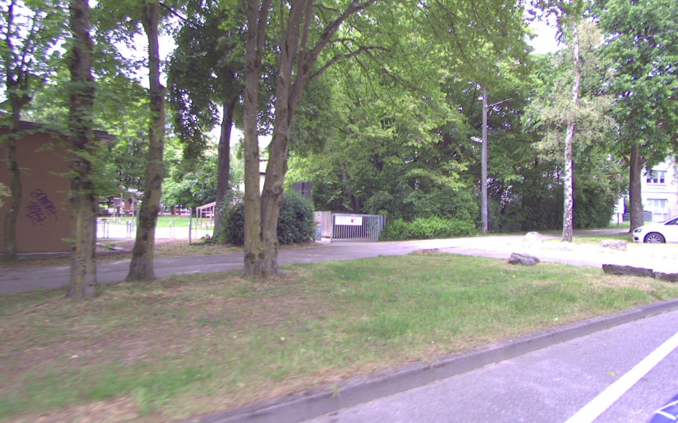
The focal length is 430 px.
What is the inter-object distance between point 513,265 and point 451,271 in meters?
2.66

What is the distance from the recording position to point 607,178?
1213 inches

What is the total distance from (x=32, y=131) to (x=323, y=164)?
58.6 feet

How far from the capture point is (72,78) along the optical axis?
5667mm

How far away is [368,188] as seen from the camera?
25.6 metres

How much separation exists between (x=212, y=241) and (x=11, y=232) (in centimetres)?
649

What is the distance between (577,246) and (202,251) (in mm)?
12958

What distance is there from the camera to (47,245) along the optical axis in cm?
1270

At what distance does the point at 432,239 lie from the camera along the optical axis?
20169mm

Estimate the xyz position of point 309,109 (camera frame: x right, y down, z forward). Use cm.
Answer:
(-112, -367, 1592)

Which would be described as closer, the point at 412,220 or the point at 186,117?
the point at 186,117

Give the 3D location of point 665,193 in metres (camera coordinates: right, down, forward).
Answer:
(39.64, -2.12, 53.48)

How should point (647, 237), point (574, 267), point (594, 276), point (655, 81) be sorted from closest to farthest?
point (594, 276) → point (574, 267) → point (655, 81) → point (647, 237)

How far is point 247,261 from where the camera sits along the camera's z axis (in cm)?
807

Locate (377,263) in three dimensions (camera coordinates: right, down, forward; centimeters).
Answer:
(94, 124, 1067)

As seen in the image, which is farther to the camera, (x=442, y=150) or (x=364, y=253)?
(x=442, y=150)

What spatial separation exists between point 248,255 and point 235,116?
11188 millimetres

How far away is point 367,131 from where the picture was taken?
808 inches

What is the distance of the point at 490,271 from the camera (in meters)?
9.08

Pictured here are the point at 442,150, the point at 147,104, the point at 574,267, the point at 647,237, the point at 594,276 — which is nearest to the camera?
the point at 147,104

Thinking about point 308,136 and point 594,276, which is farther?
point 308,136

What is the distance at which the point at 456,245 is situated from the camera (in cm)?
1681

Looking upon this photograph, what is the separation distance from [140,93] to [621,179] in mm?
34577
